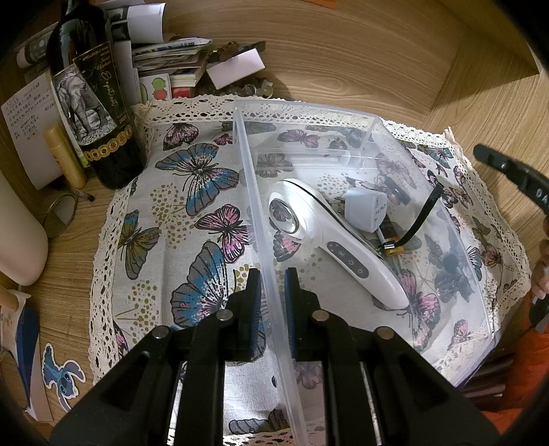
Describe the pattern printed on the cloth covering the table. The cloth is printed with butterflies in blue, pink and dark tones on a pale background.
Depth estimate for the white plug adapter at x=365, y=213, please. 17.4 cm
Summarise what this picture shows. A clear plastic container holding a long white device, a small white block and a black strap sits on a lace-edged cloth on a wooden table, with a bottle, papers and other clutter around it and black gripper fingers in the foreground.
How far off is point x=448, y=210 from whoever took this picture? 24.9 cm
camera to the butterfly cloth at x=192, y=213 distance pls 18.3 cm
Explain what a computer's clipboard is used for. It temporarily holds copied or cut content so that it can be pasted somewhere else.
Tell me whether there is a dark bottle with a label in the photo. Yes, a dark bottle with a label stands at the upper left.
